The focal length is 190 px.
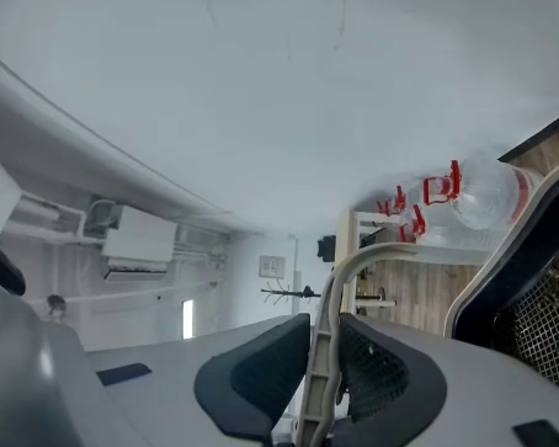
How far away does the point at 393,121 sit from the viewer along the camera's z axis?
0.488 metres

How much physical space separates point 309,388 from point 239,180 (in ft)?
3.913

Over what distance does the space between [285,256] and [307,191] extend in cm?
204.9

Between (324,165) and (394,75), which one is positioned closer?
(394,75)

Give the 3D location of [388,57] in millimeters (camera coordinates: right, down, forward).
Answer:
(229, -392, 295)

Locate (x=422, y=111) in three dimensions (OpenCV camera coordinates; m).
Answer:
(0.417, -0.349, 0.405)

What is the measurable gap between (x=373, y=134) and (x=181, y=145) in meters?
0.879

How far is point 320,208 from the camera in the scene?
59.07 inches

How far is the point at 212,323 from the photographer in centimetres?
308.2

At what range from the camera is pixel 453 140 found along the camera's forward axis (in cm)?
46.1

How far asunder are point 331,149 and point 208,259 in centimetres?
286.6

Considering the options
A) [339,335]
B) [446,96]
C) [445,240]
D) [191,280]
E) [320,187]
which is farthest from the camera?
[191,280]

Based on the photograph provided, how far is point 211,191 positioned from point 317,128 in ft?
3.525

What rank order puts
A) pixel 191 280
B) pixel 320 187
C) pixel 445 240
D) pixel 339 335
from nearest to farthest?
pixel 339 335 → pixel 445 240 → pixel 320 187 → pixel 191 280

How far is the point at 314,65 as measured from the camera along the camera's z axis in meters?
0.382

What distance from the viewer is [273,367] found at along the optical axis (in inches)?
2.98

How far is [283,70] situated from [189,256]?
9.128ft

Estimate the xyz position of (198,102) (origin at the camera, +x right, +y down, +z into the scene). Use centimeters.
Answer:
(-29.4, -40.9, 58.0)

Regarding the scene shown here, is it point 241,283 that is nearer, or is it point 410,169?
point 410,169

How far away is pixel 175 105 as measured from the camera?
0.595 m

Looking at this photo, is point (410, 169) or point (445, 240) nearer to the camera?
point (445, 240)

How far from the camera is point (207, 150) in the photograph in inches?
35.34

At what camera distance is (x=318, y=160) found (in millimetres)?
839
